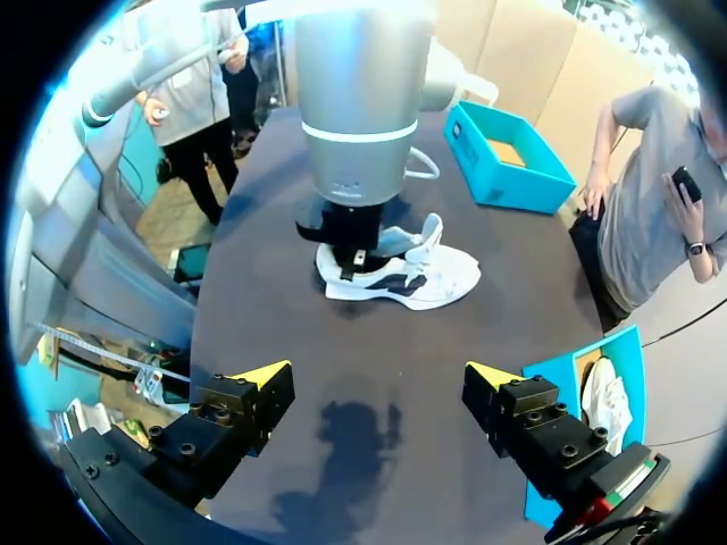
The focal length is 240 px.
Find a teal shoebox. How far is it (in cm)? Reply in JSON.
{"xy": [503, 131], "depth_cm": 67.7}
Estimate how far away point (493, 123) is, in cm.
65.3
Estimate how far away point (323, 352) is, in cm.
38.0
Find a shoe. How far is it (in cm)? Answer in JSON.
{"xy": [425, 275], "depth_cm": 38.1}
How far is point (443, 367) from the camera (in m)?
0.38
